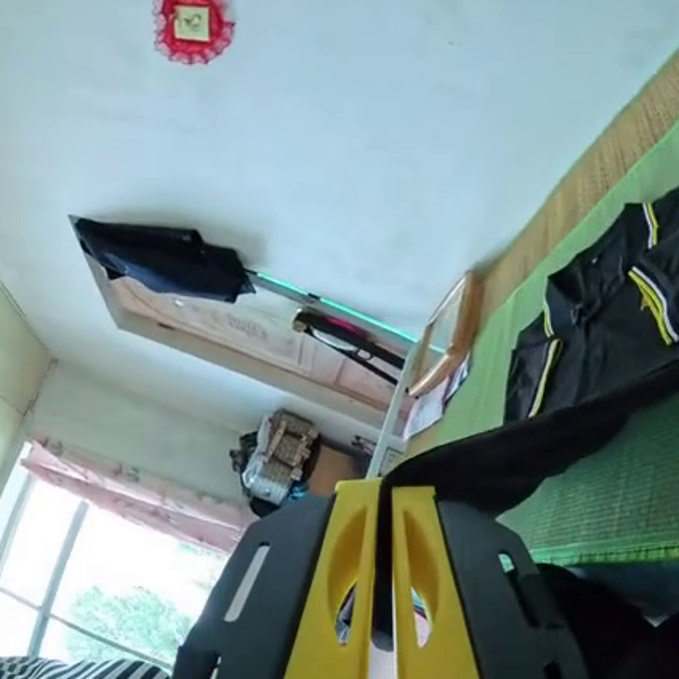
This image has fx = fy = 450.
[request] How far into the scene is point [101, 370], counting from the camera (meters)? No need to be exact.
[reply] roughly 4.2 m
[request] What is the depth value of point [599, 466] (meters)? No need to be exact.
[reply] roughly 0.6 m
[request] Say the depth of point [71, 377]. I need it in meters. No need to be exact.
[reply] roughly 4.2 m
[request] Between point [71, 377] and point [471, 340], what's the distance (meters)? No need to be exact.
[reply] roughly 4.2 m
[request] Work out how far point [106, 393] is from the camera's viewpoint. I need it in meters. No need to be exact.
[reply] roughly 4.2 m
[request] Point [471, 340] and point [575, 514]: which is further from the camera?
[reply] point [471, 340]
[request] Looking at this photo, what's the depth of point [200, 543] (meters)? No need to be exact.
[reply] roughly 3.7 m
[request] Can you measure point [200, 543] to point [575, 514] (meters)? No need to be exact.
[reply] roughly 3.9 m
